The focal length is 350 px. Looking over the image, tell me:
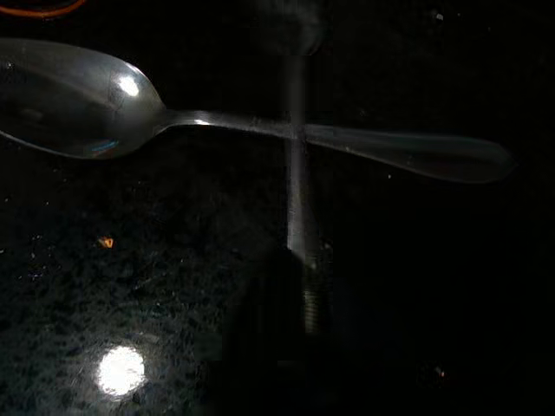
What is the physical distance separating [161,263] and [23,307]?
0.175ft

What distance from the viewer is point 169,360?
11.5 centimetres

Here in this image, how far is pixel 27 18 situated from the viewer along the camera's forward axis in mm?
151

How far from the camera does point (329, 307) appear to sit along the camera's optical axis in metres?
0.088

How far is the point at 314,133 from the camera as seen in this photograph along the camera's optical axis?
0.131m

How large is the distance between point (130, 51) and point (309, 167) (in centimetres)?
9.5

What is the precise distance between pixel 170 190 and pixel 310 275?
7.0 centimetres

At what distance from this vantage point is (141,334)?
12.6 centimetres

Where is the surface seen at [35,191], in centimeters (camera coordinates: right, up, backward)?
(-9.5, 0.3, -13.5)

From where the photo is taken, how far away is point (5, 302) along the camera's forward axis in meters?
0.120

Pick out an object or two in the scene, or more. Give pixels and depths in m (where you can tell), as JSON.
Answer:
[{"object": "spoon", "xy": [86, 107]}, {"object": "fork handle", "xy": [298, 217], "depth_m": 0.117}]

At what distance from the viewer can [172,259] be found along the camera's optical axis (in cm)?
13.6

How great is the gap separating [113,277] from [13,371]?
4.1cm

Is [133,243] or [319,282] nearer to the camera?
[319,282]

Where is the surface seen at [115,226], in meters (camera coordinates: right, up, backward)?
(-0.063, -0.010, -0.134)

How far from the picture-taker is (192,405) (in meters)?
0.113

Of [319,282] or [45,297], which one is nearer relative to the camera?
[319,282]
